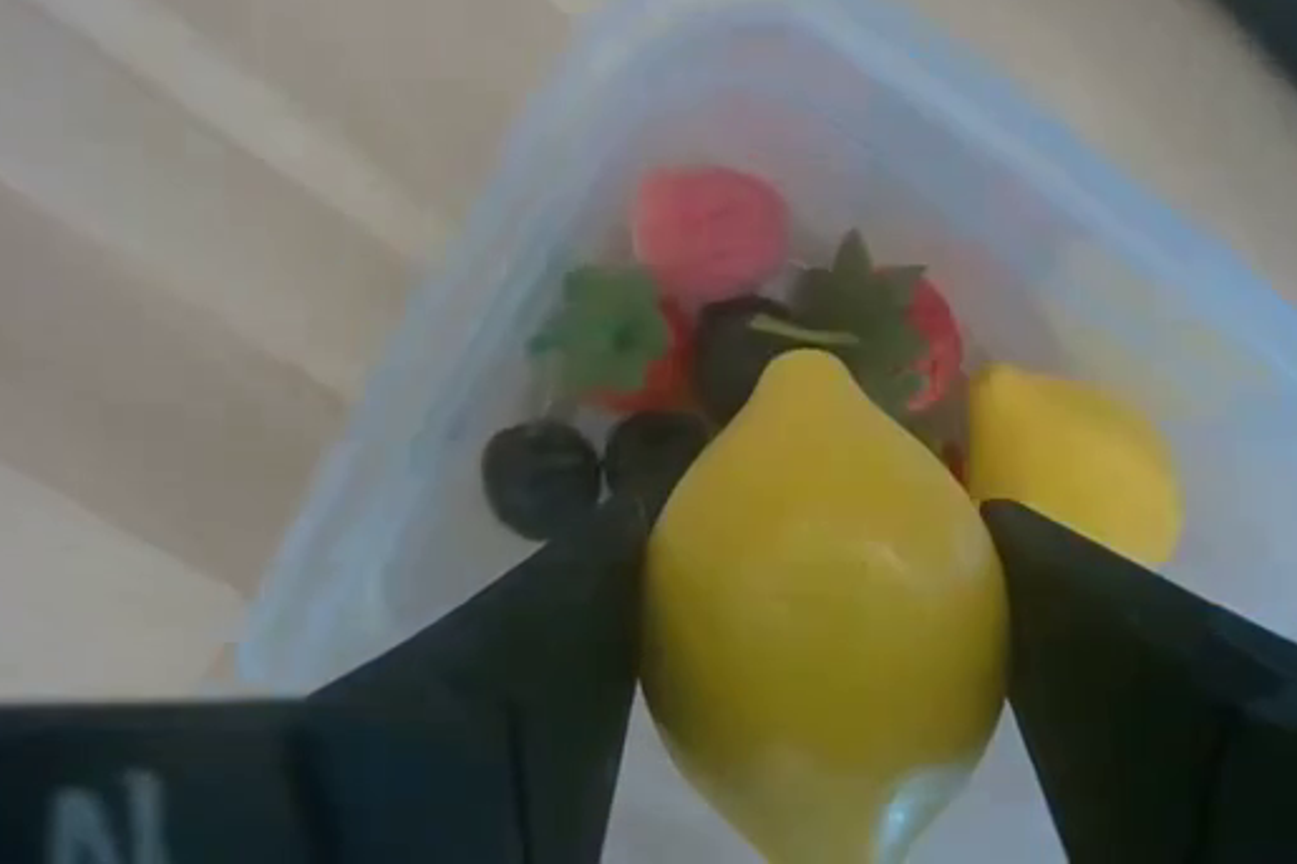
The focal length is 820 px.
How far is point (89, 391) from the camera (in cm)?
16.6
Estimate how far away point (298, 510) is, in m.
0.178
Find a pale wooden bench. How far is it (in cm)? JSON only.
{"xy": [147, 235], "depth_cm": 16.2}
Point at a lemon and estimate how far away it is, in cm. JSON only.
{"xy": [822, 595], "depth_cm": 8.4}
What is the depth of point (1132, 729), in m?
0.070
